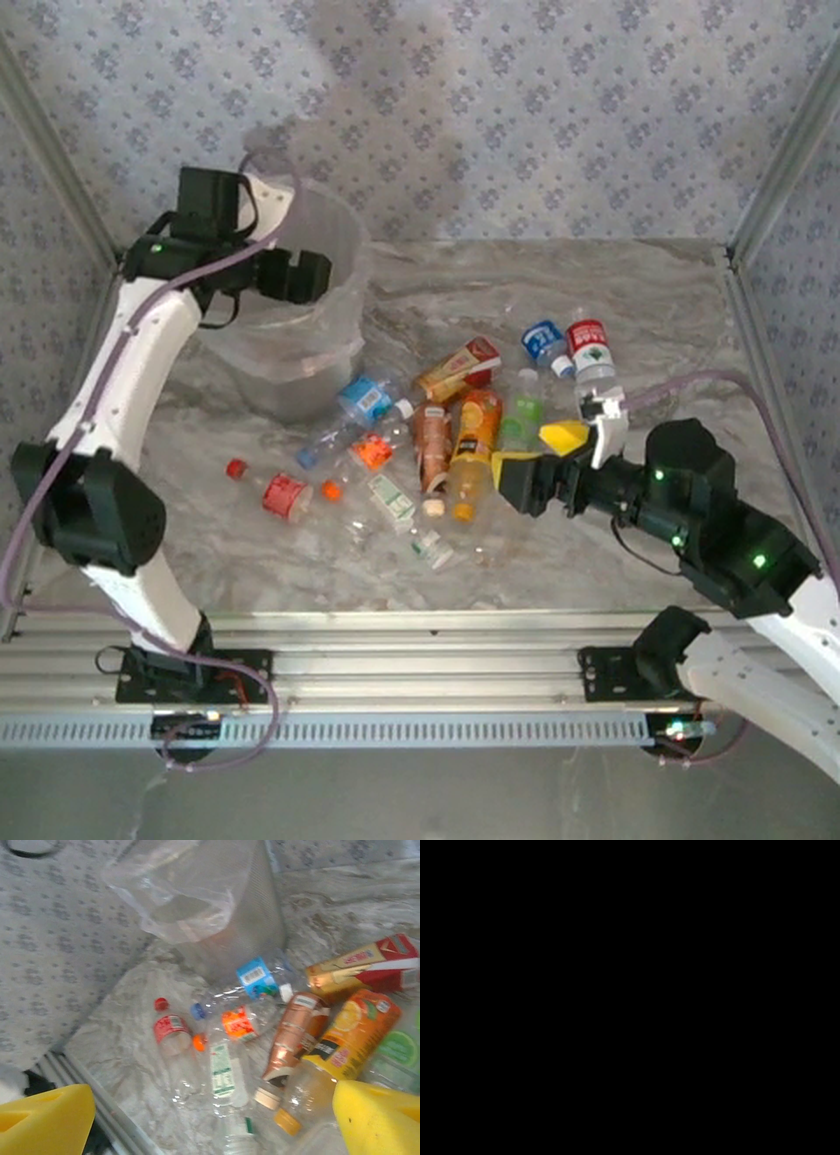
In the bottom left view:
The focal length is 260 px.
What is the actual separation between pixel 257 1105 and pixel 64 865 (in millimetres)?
720

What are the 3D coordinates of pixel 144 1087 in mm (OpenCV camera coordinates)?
(-124, 169, 480)

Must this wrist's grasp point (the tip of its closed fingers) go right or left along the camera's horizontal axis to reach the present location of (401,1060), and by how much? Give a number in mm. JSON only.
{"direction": "right", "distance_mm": 199}

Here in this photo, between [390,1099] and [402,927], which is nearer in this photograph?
[390,1099]

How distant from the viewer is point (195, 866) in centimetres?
30.5

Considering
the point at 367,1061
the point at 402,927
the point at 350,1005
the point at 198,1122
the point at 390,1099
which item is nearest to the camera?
the point at 390,1099

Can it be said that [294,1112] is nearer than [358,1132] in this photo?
No

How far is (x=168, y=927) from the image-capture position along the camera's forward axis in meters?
0.398

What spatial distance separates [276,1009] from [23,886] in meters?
0.648

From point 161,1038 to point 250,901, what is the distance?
0.885 ft

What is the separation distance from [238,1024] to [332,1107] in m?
0.169

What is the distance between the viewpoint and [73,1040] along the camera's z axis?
2.271 feet

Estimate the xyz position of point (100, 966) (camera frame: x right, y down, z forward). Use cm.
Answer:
(-33.6, -9.6, 77.5)

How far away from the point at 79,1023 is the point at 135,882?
595 mm

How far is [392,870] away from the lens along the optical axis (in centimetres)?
51.4

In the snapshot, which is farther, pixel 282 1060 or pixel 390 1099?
pixel 282 1060

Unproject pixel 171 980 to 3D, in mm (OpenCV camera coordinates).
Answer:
(-98, -43, 641)

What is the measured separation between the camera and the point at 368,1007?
310mm

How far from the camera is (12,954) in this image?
2.021 feet

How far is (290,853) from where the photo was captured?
0.646 m

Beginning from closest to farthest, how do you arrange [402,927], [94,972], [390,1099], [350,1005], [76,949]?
1. [390,1099]
2. [350,1005]
3. [402,927]
4. [76,949]
5. [94,972]

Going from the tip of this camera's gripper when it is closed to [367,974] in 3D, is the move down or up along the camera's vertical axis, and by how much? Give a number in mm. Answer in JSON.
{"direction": "up", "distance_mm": 67}

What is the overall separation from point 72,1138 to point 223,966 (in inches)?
15.85

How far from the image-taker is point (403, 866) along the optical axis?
0.505 meters

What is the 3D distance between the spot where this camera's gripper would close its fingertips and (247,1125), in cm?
26.3

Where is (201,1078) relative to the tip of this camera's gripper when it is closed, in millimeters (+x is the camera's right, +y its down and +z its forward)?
(-17, 100, 337)

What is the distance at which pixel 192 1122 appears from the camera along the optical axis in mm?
394
